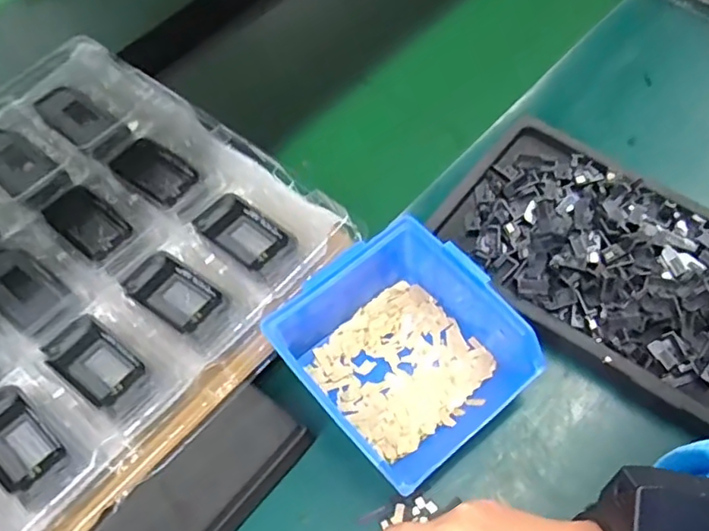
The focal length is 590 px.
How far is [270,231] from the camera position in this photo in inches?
16.27

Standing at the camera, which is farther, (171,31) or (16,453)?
(171,31)

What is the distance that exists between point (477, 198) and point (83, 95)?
0.319 m

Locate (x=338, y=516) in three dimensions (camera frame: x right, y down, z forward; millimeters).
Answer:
(-9, 158, 356)

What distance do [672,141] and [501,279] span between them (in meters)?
0.207

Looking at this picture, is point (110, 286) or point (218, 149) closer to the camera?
point (110, 286)

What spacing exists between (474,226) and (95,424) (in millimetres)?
277

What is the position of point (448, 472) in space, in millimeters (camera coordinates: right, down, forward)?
(61, 133, 361)

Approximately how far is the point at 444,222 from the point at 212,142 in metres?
0.178

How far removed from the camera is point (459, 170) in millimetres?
462

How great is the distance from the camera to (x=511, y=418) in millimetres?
378

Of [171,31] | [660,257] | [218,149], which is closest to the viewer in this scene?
[660,257]

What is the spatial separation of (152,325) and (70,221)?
0.365 ft

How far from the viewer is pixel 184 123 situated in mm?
471

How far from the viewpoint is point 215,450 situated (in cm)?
35.8

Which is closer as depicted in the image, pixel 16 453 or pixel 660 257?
pixel 16 453

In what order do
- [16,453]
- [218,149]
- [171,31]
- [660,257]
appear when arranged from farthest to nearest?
[171,31]
[218,149]
[660,257]
[16,453]

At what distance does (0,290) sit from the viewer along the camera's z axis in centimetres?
41.6

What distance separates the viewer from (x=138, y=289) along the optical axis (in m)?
0.402

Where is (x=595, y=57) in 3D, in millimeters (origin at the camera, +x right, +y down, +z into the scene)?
(215, -182, 521)

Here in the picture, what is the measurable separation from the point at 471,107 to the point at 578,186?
1.025 m

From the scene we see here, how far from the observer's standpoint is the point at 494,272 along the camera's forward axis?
0.413 meters

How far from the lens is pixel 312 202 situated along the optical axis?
419mm
